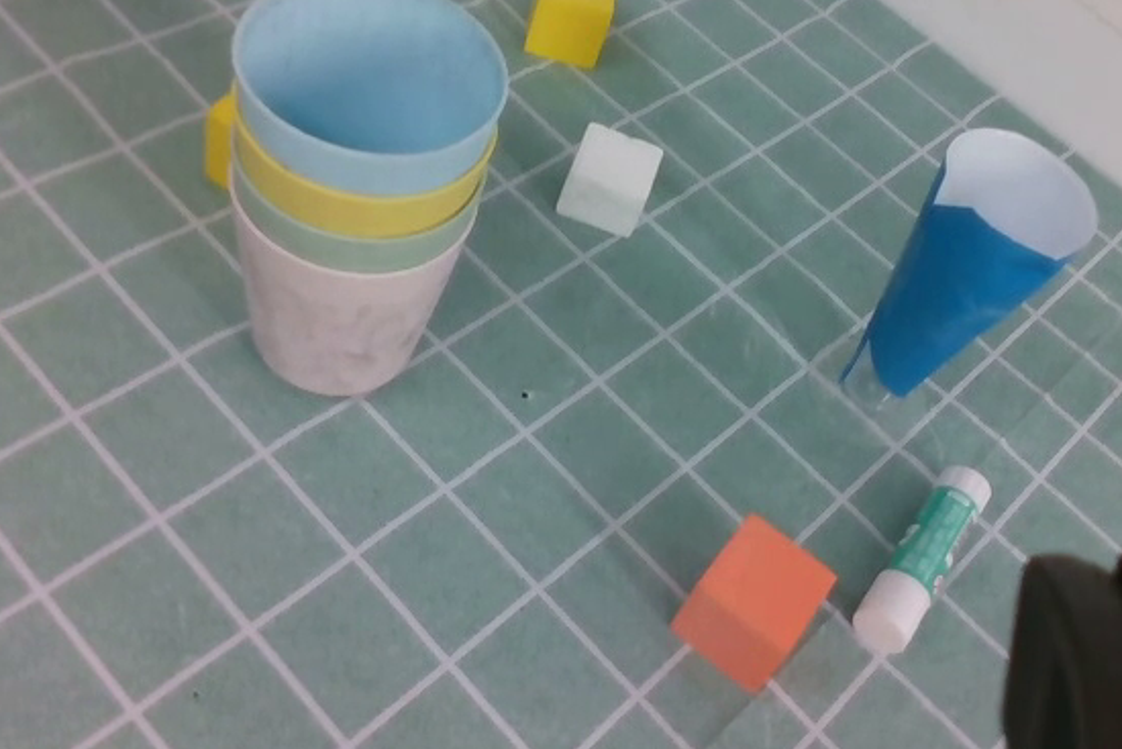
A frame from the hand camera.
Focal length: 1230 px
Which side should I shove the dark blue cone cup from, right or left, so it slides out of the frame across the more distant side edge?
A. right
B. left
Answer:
A. right
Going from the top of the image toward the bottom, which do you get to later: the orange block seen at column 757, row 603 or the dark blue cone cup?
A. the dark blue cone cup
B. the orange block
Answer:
B. the orange block
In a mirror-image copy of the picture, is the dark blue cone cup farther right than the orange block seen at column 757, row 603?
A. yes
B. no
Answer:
B. no
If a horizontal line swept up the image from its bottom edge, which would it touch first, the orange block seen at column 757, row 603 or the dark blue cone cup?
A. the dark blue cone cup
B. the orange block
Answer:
B. the orange block
